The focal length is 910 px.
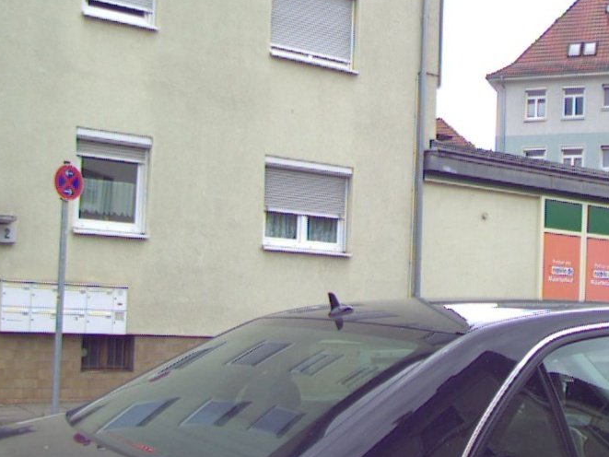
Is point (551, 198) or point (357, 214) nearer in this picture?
point (357, 214)

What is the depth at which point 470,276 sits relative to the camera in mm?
16374

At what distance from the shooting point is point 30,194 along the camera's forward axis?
12371 millimetres

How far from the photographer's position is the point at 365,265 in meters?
15.2

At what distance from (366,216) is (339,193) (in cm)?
62

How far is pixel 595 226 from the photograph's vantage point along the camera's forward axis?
18.0 metres

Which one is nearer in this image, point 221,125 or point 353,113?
point 221,125

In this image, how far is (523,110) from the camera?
174ft

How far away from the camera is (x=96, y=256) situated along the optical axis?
12809 millimetres

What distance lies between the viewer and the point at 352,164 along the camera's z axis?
1509 cm

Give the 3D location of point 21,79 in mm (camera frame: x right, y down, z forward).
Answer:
(-3749, -1886, 12390)

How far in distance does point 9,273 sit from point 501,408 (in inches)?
383

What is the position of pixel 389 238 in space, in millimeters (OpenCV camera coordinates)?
(1454, 169, 15397)

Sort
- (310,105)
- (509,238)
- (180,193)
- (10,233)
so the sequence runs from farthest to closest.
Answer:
(509,238)
(310,105)
(180,193)
(10,233)

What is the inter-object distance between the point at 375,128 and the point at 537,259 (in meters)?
4.31

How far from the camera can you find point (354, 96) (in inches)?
597

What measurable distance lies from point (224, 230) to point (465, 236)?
16.0 feet

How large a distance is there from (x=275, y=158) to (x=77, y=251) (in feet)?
11.4

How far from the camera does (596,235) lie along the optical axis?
59.3ft

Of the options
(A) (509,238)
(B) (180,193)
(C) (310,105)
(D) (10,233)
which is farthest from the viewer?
(A) (509,238)

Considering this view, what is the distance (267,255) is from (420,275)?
311 cm

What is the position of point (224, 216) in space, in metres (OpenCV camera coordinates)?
(-1.20, -0.17, 13.83)

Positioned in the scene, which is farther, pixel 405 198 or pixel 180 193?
pixel 405 198
